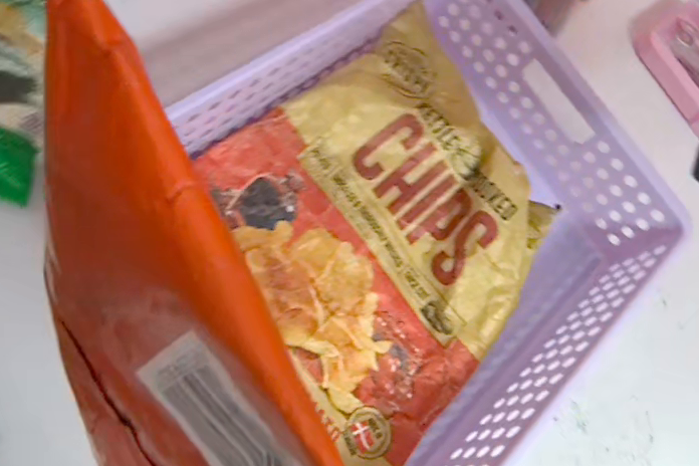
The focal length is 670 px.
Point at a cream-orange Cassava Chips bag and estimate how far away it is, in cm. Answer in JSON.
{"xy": [368, 190], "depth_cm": 44.8}
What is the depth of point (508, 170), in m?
0.46
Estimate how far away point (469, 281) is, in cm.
44.3
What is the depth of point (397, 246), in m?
0.45
